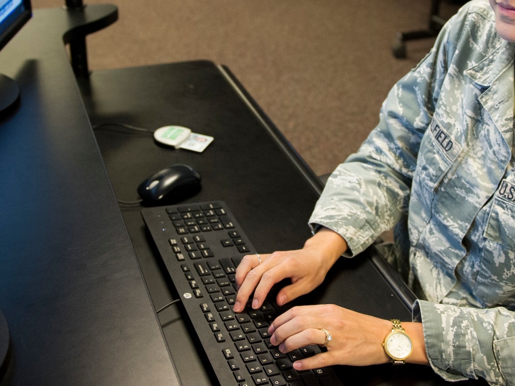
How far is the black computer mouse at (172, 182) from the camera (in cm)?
101.1
